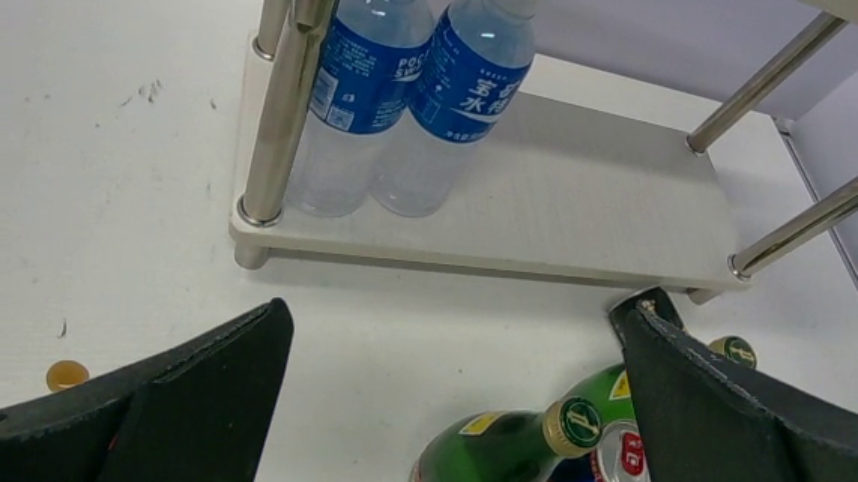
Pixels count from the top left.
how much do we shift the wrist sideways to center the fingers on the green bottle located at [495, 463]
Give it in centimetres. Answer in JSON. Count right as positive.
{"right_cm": 1.5}

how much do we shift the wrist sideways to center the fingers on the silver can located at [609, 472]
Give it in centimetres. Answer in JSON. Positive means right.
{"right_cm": 8.2}

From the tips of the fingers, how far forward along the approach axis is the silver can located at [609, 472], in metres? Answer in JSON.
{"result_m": 0.037}

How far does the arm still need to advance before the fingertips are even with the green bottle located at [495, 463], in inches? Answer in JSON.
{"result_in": 1.4}

